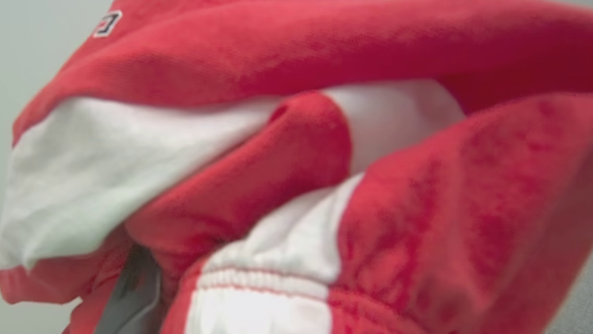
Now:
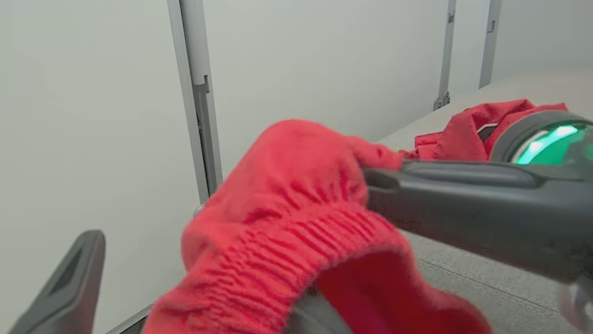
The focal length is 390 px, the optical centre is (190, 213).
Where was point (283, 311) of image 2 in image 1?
moved
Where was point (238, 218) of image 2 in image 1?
moved
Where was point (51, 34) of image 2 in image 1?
hidden
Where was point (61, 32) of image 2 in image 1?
hidden
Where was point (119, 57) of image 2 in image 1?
hidden
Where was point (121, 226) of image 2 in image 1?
hidden
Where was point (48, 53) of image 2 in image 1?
hidden
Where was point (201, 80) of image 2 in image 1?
hidden
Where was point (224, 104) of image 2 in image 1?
hidden
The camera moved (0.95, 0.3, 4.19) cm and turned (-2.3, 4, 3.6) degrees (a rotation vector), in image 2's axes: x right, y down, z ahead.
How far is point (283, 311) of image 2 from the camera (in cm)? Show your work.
Match in image 1: it moved, so can't triangulate
Depth by eye ~ 7.7 cm
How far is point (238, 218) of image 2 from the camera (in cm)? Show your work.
Match in image 1: it moved, so can't triangulate
Depth by eye ~ 9.5 cm
